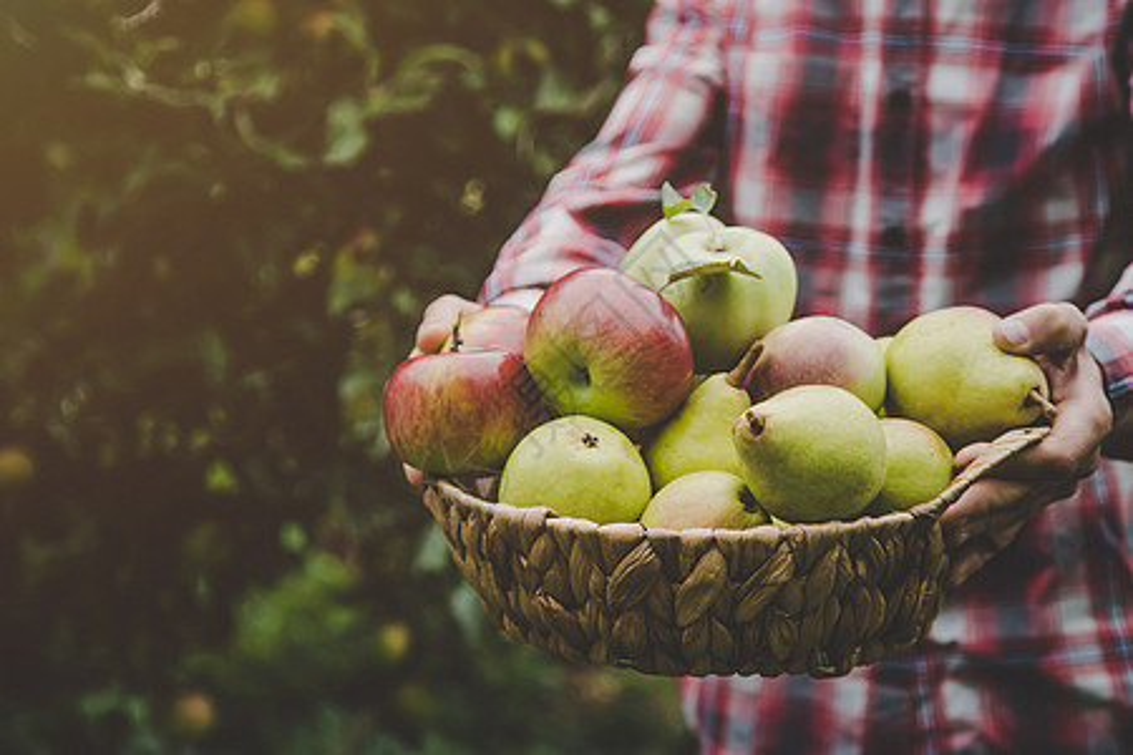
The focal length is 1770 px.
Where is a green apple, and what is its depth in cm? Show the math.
Location: (721, 285)
Endpoints: (635, 242), (781, 323)
Span in pixels = sqrt((781 - 635)^2 + (323 - 242)^2) = 167 px
Actual span: about 8.4 cm
Depth = focal length * actual span / span in pixels = 1770 * 8.4 / 167 = 89.0 cm
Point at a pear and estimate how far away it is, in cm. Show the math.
Location: (963, 378)
Endpoints: (890, 346), (1048, 413)
Span in pixels = sqrt((1048 - 890)^2 + (413 - 346)^2) = 172 px
Actual span: about 8.3 cm
Depth = focal length * actual span / span in pixels = 1770 * 8.3 / 172 = 85.4 cm
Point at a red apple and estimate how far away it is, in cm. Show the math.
Location: (608, 348)
Endpoints: (540, 300), (683, 398)
Span in pixels = sqrt((683 - 540)^2 + (398 - 300)^2) = 173 px
Actual span: about 8.4 cm
Depth = focal length * actual span / span in pixels = 1770 * 8.4 / 173 = 85.9 cm
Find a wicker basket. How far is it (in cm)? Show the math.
Location: (708, 585)
Endpoints: (472, 585), (940, 585)
Span in pixels = 940 - 472 = 468 px
Actual span: about 20.5 cm
Depth = focal length * actual span / span in pixels = 1770 * 20.5 / 468 = 77.5 cm
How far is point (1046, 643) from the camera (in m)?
1.038
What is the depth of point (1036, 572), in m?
1.046
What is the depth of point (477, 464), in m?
0.873
